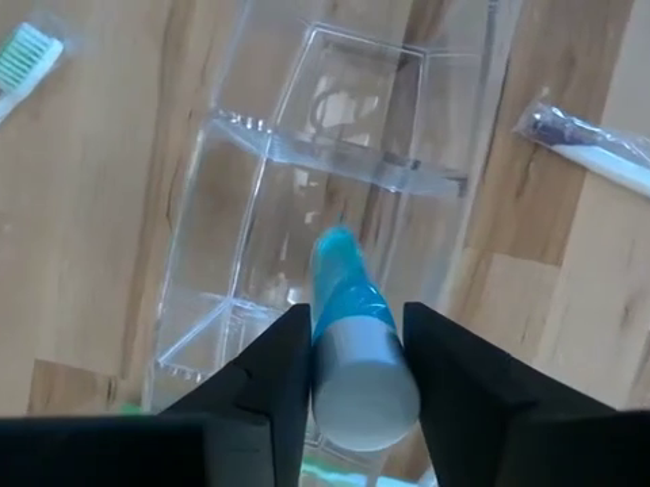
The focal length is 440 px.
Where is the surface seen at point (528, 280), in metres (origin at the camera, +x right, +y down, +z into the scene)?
(0.088, 0.016, 0.188)

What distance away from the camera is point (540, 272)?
18.8 cm

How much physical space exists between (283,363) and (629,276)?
0.179m

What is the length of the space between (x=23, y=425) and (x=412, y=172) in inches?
6.67

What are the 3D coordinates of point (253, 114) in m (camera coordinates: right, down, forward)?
(-0.030, -0.055, 0.185)

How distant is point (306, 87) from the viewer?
0.184 metres

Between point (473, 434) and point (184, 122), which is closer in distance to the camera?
point (473, 434)

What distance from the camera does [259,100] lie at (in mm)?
185

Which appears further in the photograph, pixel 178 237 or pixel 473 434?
pixel 178 237

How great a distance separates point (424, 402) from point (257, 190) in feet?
0.409

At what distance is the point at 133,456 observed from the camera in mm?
34

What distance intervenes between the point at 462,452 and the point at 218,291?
14.0 cm

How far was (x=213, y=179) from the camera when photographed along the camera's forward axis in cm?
18.8

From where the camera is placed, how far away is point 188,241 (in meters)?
0.191

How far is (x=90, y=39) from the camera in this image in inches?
7.25

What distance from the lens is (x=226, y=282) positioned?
0.630ft

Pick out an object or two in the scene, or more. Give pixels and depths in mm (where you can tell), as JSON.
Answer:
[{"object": "teal toothpaste tube", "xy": [351, 337], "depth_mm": 90}, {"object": "clear organizer", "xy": [327, 215]}]
